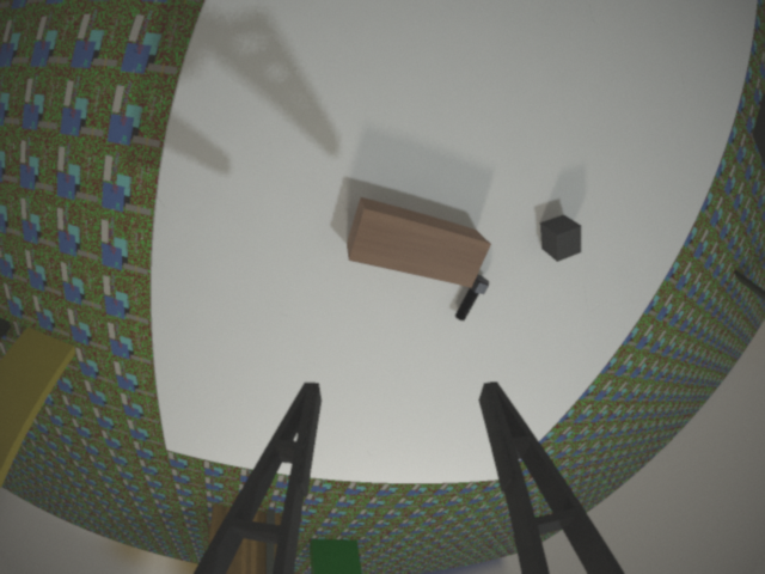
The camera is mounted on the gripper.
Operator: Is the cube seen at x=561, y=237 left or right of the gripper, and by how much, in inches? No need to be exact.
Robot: I'd say 5 in right.
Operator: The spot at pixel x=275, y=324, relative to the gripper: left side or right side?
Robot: Pretty sure it's left.
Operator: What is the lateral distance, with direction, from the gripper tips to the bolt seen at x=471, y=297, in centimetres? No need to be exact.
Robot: Approximately 6 cm right.
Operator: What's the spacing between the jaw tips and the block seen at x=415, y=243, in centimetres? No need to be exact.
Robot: 11 cm away.
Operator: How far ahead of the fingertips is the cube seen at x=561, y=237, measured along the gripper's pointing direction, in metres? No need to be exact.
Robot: 0.12 m more.
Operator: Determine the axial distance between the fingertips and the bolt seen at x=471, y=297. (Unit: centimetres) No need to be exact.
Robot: It's 13 cm.
